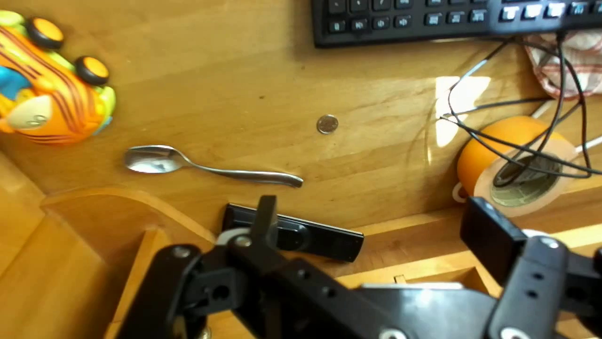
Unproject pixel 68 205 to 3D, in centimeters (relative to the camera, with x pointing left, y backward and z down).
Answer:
(28.8, -42.4, 4.3)

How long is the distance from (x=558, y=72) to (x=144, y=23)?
412 millimetres

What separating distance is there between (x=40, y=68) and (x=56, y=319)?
274 mm

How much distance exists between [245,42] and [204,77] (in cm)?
5.6

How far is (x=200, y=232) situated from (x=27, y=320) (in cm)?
19.7

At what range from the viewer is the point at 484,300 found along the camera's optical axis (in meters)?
0.090

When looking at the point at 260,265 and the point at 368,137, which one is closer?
the point at 260,265

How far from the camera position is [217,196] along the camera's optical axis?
44.9 centimetres

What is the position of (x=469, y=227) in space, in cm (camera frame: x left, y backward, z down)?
(-7.3, -15.3, 2.5)

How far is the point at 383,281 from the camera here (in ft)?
1.044

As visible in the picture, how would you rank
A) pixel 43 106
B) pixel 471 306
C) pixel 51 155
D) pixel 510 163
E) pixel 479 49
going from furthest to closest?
1. pixel 510 163
2. pixel 51 155
3. pixel 479 49
4. pixel 43 106
5. pixel 471 306

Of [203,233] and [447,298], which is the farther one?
[203,233]

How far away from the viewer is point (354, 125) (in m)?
0.401

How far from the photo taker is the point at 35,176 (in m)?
0.413

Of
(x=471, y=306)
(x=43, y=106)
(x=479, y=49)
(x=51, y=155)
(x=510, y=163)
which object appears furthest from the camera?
(x=510, y=163)

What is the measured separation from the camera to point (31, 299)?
37.1 centimetres

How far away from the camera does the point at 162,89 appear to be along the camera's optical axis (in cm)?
35.8

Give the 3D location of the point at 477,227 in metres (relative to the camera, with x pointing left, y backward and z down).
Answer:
(-0.073, -0.146, 0.024)

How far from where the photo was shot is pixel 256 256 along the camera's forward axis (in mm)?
106

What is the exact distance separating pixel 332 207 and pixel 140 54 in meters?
0.293

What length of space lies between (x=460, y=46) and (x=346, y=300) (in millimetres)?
349

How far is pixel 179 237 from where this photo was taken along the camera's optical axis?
0.466 metres

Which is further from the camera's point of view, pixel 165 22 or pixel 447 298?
pixel 165 22
